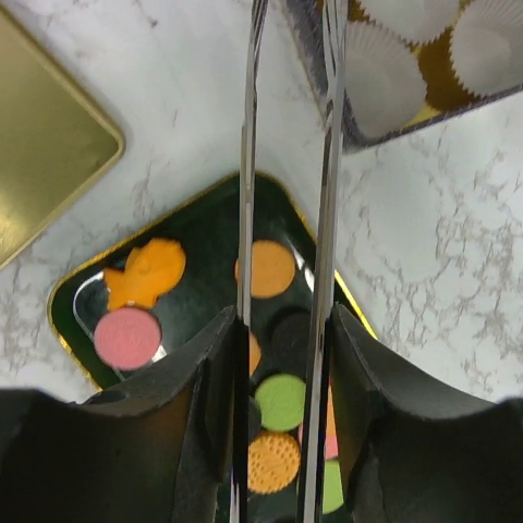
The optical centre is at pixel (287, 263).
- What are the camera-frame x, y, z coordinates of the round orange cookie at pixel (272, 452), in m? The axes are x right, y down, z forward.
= (-0.011, 0.143, 0.321)
